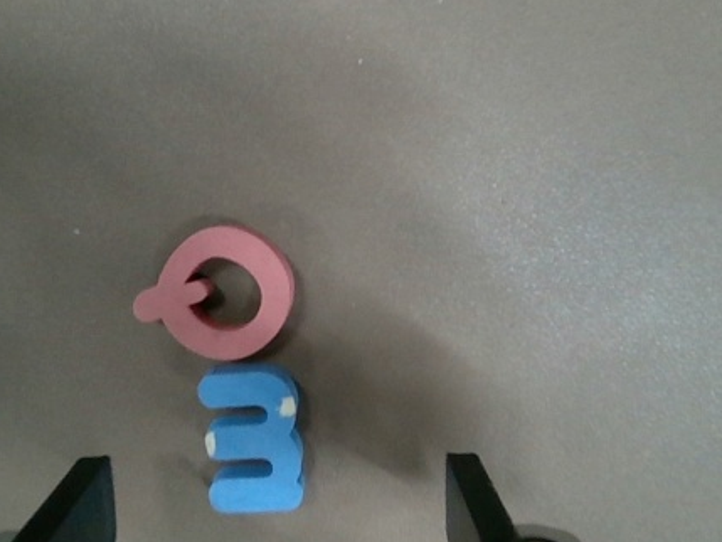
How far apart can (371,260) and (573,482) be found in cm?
7.7

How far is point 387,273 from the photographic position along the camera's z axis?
6.43 inches

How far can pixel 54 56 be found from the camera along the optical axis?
155mm

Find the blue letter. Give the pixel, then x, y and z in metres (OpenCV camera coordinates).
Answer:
[254, 438], at (-0.026, 0.041, 0.163)

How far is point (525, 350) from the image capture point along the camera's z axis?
0.17 metres

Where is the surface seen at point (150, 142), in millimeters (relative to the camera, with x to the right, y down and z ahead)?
(-52, -32, 158)

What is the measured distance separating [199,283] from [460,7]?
0.09m

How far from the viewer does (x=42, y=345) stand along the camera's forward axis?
0.547 feet

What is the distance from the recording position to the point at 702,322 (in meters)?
0.17

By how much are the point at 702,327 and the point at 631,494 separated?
4.6 centimetres

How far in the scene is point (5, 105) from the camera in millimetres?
157

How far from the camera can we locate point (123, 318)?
0.17 m

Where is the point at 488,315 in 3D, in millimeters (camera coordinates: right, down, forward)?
(32, 11, 165)

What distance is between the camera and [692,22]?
0.15 meters

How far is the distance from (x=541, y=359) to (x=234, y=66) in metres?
0.10
